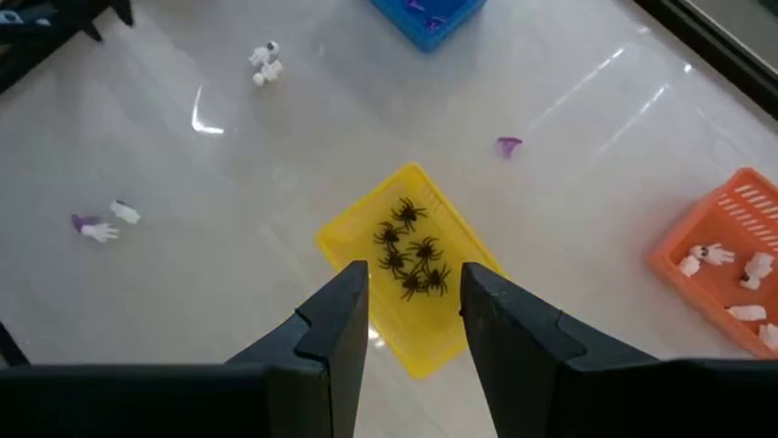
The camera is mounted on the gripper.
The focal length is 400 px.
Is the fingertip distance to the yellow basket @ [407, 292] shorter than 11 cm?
no
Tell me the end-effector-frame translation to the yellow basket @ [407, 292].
0.9 cm to the right, 14.7 cm down, 23.6 cm forward
